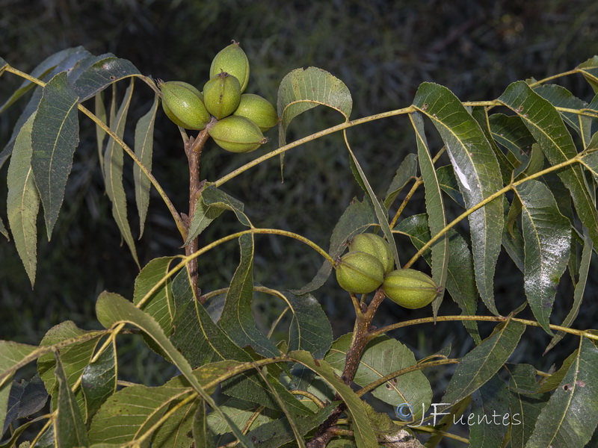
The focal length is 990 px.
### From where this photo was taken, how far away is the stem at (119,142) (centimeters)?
67.7 centimeters

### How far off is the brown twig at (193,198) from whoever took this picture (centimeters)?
64.9 centimeters

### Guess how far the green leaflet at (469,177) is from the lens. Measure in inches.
24.5 inches

